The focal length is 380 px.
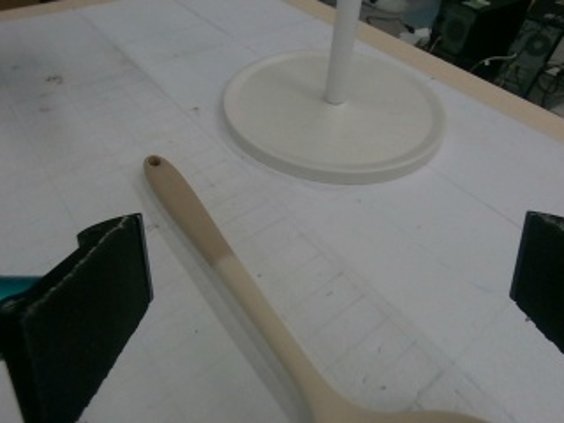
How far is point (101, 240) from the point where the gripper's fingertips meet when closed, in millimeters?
60

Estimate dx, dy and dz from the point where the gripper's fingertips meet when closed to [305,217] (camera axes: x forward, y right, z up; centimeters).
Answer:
(16.0, 0.6, 0.2)

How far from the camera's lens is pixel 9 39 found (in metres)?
0.443

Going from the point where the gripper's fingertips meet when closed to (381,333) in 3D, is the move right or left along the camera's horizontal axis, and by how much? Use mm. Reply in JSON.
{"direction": "right", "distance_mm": 45}

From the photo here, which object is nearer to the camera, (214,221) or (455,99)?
(214,221)

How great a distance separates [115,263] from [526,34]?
1.790 meters

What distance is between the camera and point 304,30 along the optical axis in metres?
0.492

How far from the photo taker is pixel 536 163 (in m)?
0.324

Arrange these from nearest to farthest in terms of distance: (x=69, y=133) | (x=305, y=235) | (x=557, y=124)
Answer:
(x=305, y=235) → (x=69, y=133) → (x=557, y=124)

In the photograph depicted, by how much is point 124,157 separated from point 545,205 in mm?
333

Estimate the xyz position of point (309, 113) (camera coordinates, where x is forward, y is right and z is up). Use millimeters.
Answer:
(344, 25, 88)

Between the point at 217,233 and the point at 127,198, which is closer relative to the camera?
the point at 217,233

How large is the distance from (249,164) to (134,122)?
11.8 centimetres

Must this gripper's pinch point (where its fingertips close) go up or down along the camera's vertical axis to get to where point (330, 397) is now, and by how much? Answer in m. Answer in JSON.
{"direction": "down", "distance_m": 0.086}

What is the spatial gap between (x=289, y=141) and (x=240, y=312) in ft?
0.499

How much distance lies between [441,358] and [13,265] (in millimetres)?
259

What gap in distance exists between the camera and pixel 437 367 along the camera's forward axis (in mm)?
203

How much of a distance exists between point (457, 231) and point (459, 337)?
0.082m

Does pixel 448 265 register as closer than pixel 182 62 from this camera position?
Yes

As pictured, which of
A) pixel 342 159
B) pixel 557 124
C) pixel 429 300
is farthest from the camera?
pixel 557 124

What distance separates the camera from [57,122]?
340mm

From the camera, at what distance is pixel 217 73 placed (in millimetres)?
408

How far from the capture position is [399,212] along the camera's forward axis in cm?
27.9

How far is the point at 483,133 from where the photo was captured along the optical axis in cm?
35.3

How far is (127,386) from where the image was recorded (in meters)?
0.191

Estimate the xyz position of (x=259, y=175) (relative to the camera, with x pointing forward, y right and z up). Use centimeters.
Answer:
(30.1, -1.7, 2.8)

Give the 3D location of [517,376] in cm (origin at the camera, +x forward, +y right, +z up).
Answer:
(20.0, 12.5, -8.8)
